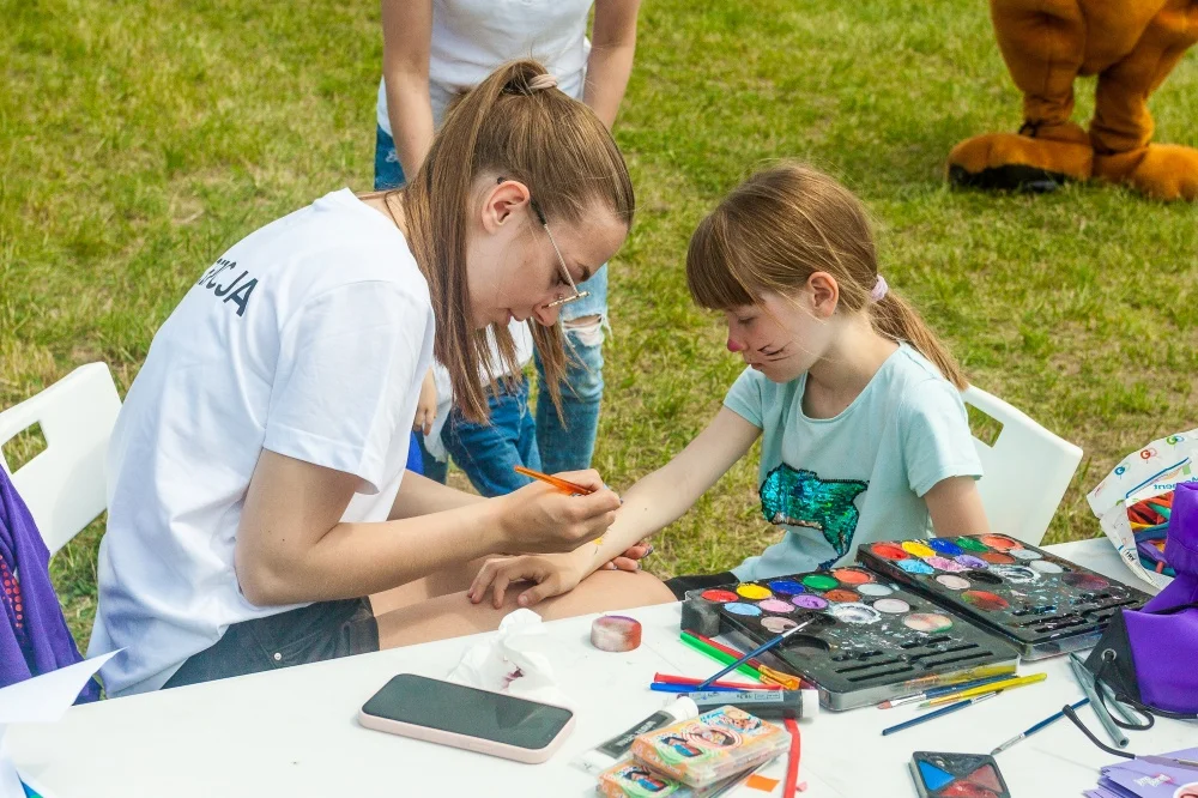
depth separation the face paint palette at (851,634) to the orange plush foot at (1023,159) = 257 cm.
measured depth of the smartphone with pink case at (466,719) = 129 cm.
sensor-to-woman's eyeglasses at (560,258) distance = 156 cm.
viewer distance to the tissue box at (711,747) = 125 cm.
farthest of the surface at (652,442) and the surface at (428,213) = The surface at (652,442).
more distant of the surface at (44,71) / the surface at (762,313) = The surface at (44,71).
